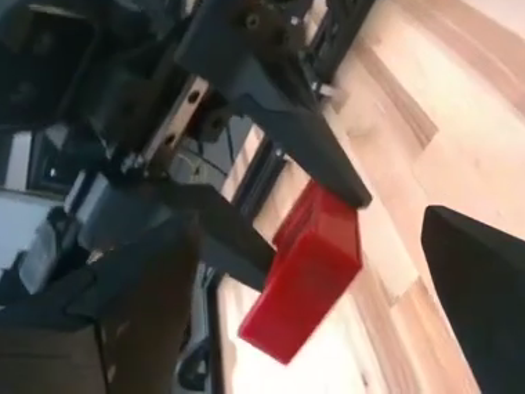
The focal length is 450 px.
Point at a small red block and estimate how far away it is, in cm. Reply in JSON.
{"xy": [318, 261], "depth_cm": 11.1}
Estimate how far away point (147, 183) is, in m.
0.178
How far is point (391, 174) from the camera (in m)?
0.423
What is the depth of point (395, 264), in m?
0.385
